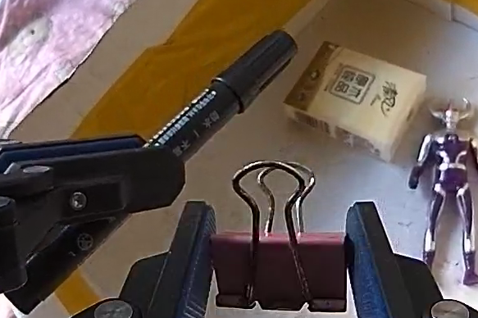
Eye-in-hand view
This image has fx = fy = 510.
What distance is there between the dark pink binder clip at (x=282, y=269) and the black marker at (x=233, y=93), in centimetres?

Approximately 7.5 cm

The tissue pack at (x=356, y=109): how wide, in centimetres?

Approximately 7.5 cm

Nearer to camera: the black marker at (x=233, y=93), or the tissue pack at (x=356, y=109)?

The black marker

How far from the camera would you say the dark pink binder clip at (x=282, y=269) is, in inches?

Approximately 4.4 in

